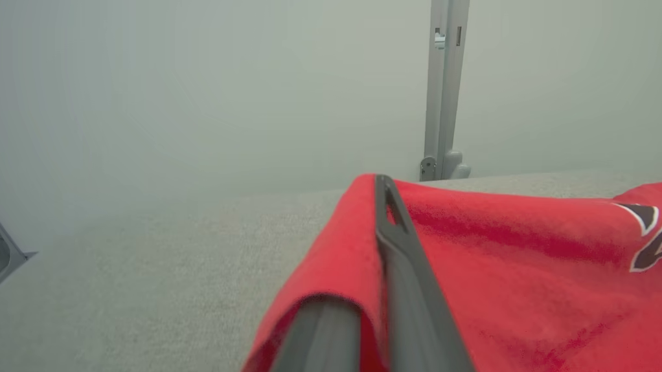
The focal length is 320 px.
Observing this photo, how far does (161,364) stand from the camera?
21.5 centimetres

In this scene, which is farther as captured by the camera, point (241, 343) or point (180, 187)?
point (180, 187)

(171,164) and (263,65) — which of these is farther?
(171,164)

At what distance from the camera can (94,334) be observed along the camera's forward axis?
0.793 ft

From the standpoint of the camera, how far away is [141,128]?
0.627 m

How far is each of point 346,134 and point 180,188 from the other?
37.1 cm

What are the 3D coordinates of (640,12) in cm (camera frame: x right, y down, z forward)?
(59.9, -33.6, 51.1)

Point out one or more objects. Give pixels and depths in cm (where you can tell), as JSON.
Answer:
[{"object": "garment", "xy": [532, 281]}, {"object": "grey post", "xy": [444, 61], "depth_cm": 56.6}]

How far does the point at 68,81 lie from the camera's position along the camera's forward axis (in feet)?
1.882

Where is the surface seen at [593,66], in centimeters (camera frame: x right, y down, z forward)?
(53.8, -24.4, 57.0)

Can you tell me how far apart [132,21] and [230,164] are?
29.6cm

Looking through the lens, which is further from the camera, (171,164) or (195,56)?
(171,164)

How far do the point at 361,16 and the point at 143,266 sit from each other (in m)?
0.479

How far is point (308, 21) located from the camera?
527 mm

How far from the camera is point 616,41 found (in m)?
0.542

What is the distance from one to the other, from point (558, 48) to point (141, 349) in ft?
2.490

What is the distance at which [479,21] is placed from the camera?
0.530m

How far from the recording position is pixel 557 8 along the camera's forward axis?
1.684 feet
